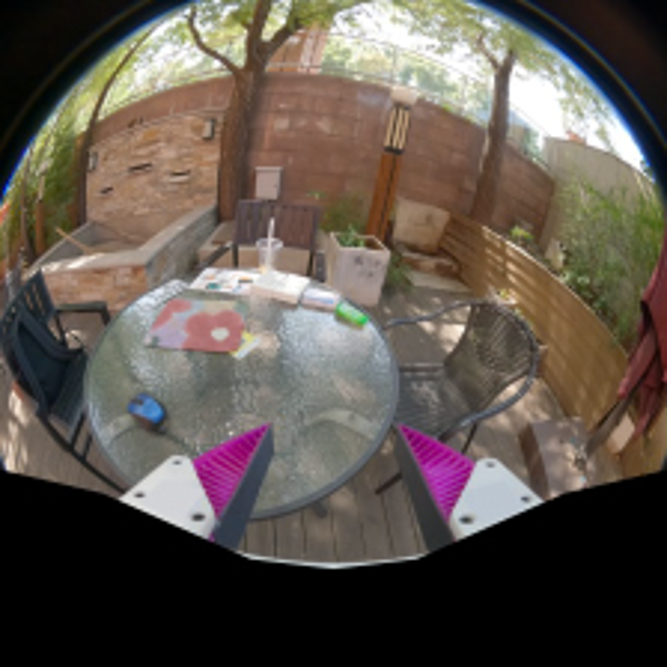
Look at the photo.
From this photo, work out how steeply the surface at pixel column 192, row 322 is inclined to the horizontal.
1°
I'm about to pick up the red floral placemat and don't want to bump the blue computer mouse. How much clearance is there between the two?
17.3 centimetres
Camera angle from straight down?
52°
